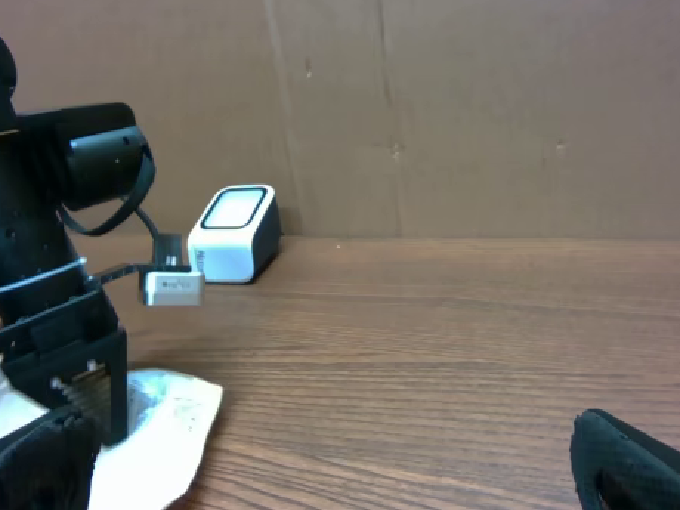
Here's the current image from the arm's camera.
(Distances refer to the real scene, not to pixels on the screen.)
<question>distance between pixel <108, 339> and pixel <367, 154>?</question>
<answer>Around 41.1 cm</answer>
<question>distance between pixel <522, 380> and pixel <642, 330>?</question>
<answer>Around 12.5 cm</answer>
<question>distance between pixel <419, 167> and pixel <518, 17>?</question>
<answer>Around 19.6 cm</answer>
